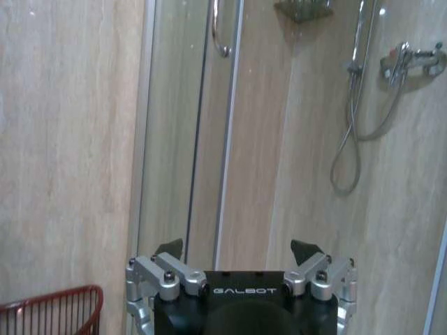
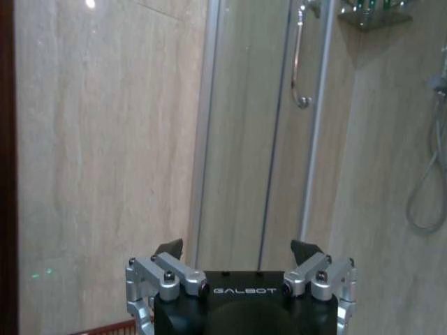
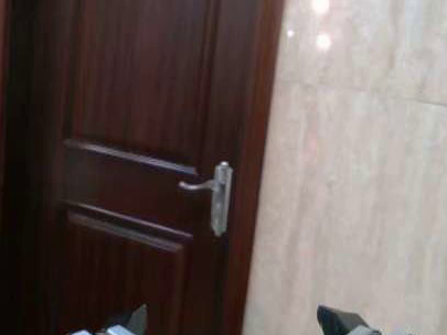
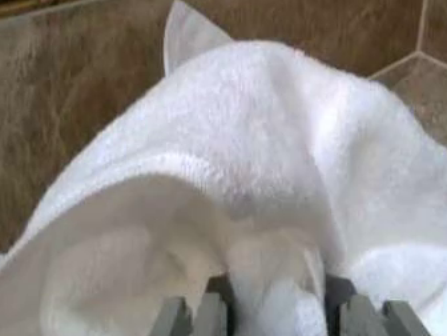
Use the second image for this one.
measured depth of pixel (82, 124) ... 0.653m
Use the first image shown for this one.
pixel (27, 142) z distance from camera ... 0.664m
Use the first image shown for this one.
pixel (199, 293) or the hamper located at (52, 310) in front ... pixel (199, 293)
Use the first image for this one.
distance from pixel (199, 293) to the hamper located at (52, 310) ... 0.903m
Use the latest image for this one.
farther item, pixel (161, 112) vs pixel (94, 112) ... pixel (94, 112)
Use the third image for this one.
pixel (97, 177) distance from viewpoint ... 1.046m
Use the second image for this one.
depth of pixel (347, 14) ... 1.114m
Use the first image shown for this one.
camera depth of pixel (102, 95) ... 0.766m
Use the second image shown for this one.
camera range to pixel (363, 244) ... 1.136m
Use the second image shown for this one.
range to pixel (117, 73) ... 0.677m
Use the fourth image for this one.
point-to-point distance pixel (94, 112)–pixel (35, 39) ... 0.050m
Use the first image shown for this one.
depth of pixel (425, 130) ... 0.882m
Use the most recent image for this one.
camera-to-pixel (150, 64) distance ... 0.298m
